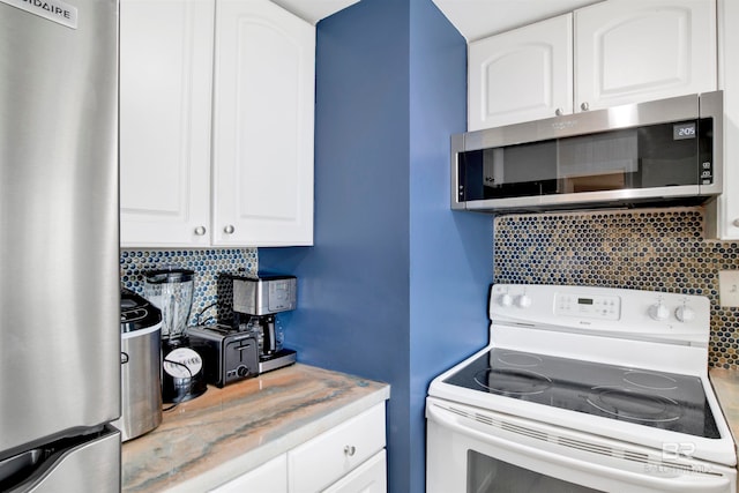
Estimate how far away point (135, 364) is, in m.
0.989
